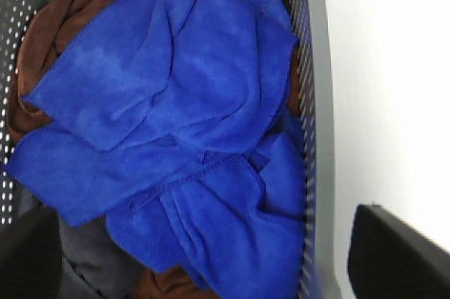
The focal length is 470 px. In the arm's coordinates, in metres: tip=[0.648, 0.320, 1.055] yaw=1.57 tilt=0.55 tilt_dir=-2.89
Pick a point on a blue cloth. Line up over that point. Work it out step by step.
Blue cloth: at (177, 128)
Going straight down, the gripper lands at: (247, 211)
Gap right in the image ≈ -0.057 m
Gap up in the image ≈ 0.067 m
Image right, in the arm's axes = (cos(yaw), sin(yaw)) = (cos(1.57), sin(1.57)) = (0.001, 1.000)
Image up, in the arm's axes = (-sin(yaw), cos(yaw)) = (-1.000, 0.001)
Move = gap right × image right + gap up × image up = -0.057 × (0.001, 1.000) + 0.067 × (-1.000, 0.001) = (-0.067, -0.057) m
New position = tip + move = (0.648, 0.320) + (-0.067, -0.057) = (0.581, 0.263) m
Distance to move = √((-0.067)² + (-0.057)²) = 0.088 m
Already lined up (within 0.02 m)? 0.088 ≥ 0.02, so no
